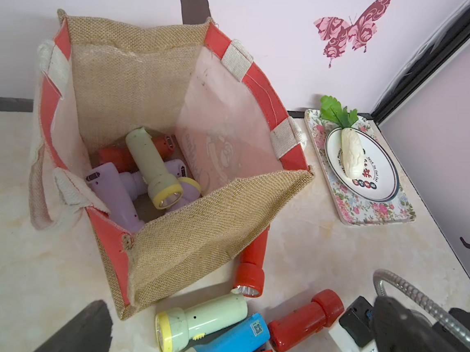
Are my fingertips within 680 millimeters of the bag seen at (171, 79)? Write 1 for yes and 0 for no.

1

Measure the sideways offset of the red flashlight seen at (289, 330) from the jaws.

71 millimeters to the right, approximately.

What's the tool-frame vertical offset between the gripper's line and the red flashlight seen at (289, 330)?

It's 284 millimeters down.

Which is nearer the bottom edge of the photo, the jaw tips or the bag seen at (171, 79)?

The jaw tips are nearer the bottom of the photo than the bag seen at (171, 79).

